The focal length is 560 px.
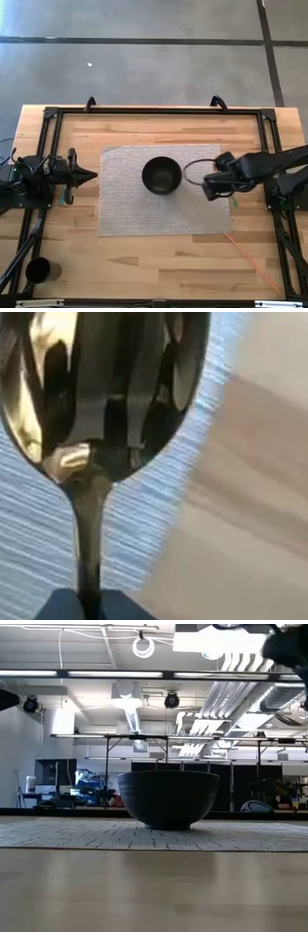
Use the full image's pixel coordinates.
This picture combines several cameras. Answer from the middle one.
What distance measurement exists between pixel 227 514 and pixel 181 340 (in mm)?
186

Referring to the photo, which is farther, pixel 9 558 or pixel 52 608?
pixel 9 558

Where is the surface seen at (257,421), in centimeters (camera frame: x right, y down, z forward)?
(4.6, -2.0, 27.8)

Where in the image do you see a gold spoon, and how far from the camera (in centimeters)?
(105, 341), 9.0 centimeters

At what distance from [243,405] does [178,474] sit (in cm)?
4.4

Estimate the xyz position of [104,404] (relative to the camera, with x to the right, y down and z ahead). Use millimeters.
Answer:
(-8, -10, 92)

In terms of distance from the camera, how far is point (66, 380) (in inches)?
3.54

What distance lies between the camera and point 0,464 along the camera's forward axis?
9.65 inches

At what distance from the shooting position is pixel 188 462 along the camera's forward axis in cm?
26.8

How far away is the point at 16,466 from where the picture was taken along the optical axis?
0.811ft

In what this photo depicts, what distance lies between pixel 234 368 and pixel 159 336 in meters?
0.189

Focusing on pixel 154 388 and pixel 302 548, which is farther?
pixel 302 548

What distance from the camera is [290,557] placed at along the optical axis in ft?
0.918

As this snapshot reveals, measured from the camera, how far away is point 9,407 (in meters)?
0.091

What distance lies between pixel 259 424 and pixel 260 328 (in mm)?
45

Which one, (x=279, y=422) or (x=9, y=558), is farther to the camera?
(x=279, y=422)

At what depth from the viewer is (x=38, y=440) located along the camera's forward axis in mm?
92

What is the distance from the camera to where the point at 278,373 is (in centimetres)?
28.2
